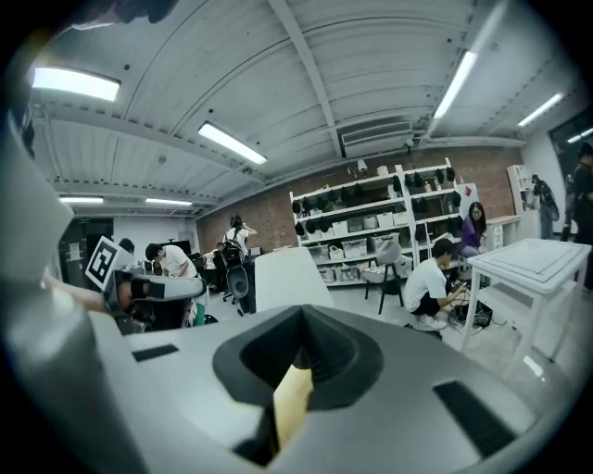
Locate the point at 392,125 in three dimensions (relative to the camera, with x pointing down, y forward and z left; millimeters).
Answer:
(-1945, 1800, -1594)

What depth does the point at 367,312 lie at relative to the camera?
1645mm

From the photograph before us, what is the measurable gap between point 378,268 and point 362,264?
0.40 meters

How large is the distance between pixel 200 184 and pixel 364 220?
4071 millimetres

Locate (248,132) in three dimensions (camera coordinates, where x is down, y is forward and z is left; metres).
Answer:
(-1.726, 1.936, 0.866)

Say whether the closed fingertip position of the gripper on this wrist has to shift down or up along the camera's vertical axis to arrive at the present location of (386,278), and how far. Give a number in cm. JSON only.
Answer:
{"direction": "down", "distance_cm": 44.5}

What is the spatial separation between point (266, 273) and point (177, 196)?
4.62 m

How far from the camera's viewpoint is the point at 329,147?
9.103 feet

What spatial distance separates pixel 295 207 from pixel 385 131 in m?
2.22

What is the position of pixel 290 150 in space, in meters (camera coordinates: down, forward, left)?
(-1.834, 2.699, 0.223)

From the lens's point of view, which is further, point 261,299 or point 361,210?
point 361,210

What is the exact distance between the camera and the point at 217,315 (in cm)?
226.0

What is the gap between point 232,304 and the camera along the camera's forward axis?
105.91 inches

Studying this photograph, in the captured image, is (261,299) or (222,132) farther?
(222,132)

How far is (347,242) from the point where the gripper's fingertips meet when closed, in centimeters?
240.7

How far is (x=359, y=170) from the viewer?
2321mm

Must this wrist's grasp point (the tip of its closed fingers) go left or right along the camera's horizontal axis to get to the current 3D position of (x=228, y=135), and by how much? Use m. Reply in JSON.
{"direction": "left", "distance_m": 0.945}

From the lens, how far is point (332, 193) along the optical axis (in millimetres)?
2403

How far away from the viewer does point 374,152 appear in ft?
8.52

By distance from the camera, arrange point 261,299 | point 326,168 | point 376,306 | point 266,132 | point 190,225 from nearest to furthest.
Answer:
point 261,299 → point 376,306 → point 266,132 → point 326,168 → point 190,225

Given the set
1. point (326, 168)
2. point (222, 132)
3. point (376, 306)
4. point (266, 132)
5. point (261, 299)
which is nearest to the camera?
point (261, 299)

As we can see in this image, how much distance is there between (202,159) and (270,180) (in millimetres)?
1815

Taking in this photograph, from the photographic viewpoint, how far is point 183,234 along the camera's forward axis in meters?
4.34

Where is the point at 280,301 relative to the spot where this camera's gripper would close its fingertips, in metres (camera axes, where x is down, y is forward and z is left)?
(0.091, 0.186, 0.039)

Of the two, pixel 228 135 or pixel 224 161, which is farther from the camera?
pixel 224 161

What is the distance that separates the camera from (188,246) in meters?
4.25

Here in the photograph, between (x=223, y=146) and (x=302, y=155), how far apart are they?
1.68 metres
